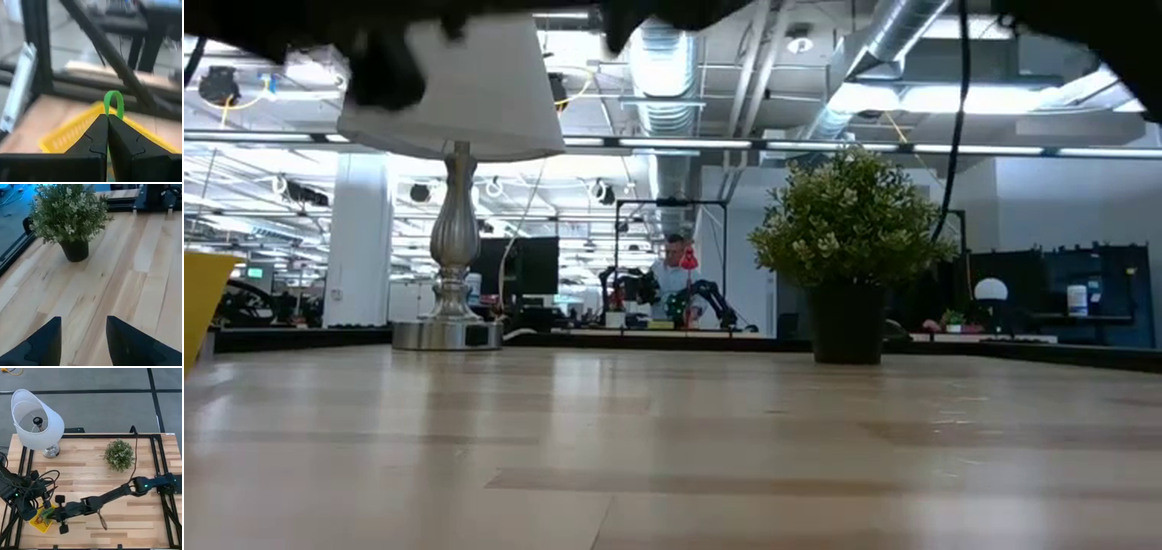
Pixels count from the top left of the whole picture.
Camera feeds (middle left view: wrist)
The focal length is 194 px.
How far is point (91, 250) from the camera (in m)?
0.570
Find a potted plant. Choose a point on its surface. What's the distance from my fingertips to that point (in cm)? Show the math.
Where the fingertips would meet: at (86, 325), depth ≈ 11.0 cm
Potted plant: at (69, 215), depth ≈ 40.8 cm
Forward = object depth − fingertip depth = 40.8 − 11.0 = 29.8 cm
Right of the fingertips ≈ -0.7 cm
Down from the fingertips ≈ -18.0 cm
Straight-line distance = √(forward² + right² + down²) = √(29.8² + (-0.7)² + (-18.0)²) = 34.8 cm
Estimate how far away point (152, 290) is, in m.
0.413
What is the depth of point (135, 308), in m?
0.391
